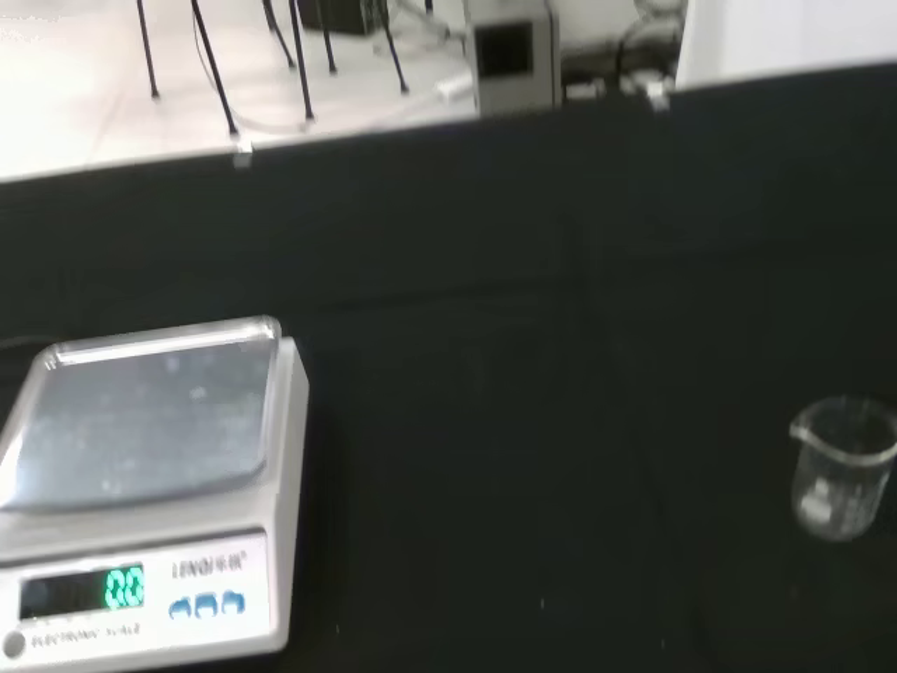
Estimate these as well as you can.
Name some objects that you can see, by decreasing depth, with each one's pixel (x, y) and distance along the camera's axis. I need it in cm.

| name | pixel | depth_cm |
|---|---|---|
| white electronic scale | [150, 483] | 54.7 |
| clear glass beaker | [848, 450] | 53.8 |

